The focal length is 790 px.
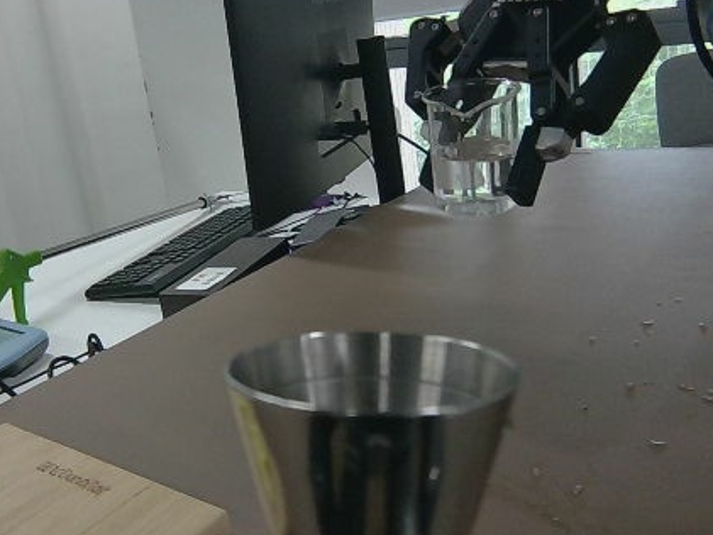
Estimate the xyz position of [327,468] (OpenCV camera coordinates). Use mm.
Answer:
(-5, 33, 131)

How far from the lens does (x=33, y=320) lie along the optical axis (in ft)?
3.760

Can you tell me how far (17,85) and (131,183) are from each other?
492 mm

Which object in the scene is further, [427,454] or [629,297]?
[629,297]

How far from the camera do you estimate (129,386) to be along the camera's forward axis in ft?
2.194

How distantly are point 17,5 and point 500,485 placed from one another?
241.3cm

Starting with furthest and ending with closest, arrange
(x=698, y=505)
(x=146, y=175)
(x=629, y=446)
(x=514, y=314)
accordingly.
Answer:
(x=146, y=175)
(x=514, y=314)
(x=629, y=446)
(x=698, y=505)

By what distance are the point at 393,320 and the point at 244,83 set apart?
35.7 cm

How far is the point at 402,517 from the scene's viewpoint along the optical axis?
0.133 metres

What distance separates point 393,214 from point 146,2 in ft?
5.196

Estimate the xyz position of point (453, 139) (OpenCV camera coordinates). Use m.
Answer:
(0.047, -0.063, 0.391)

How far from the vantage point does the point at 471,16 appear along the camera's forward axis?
1.356 ft

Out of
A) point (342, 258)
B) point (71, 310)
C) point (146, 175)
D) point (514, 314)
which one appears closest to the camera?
point (514, 314)

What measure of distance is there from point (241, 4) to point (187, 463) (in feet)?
1.838

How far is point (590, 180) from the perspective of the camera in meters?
1.125

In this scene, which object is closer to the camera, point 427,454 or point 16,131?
point 427,454

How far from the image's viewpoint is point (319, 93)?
1112 millimetres

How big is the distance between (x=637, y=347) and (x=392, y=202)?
22.29 inches

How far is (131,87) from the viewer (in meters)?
2.363

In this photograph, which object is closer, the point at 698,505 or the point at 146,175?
the point at 698,505

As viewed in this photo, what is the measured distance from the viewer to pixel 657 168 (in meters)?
1.139

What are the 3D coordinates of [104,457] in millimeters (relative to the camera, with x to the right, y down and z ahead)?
(-182, 137, 563)

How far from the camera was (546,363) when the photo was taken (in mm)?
626
